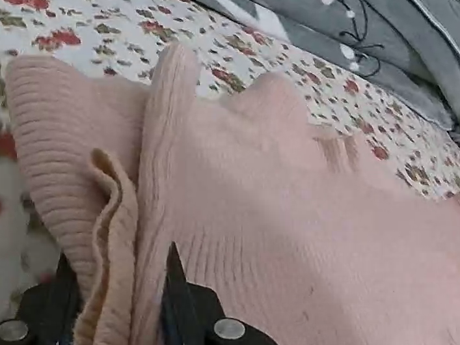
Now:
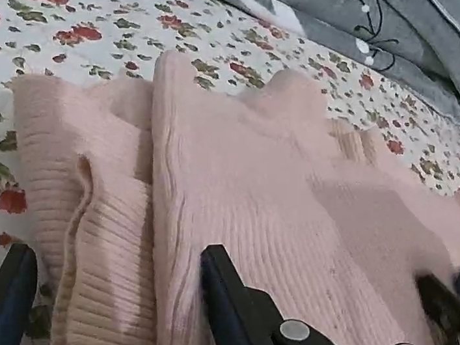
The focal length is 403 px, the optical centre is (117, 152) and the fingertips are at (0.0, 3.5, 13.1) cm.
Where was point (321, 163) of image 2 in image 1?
[305, 169]
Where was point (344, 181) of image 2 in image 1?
[328, 187]
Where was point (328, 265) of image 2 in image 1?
[311, 275]
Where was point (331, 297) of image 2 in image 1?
[312, 307]
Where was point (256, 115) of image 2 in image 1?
[239, 120]
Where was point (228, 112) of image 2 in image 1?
[210, 118]
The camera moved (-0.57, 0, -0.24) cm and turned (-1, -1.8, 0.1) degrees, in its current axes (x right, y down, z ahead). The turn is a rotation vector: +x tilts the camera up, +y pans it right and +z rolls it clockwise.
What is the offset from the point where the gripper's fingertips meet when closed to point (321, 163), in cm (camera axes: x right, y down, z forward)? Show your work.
Same point in image 1: (305, 169)
Lens distortion: too large to triangulate
Depth by eye ≈ 21.7 cm
Right of the camera ≈ 12.2 cm
Down from the camera ≈ 0.7 cm
Offset = (right, down, depth) - fingertips = (12.2, 0.7, 21.7) - (0.0, 3.5, 13.1) = (12.2, -2.8, 8.6) cm
Between the fingers? no
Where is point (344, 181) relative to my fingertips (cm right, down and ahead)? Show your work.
Same point in image 1: (328, 187)
Lens distortion: too large to triangulate
Depth by eye ≈ 21.3 cm
Right of the camera ≈ 13.6 cm
Down from the camera ≈ 1.7 cm
Offset = (right, down, depth) - fingertips = (13.6, 1.7, 21.3) - (0.0, 3.5, 13.1) = (13.6, -1.8, 8.2) cm
Between the fingers? no
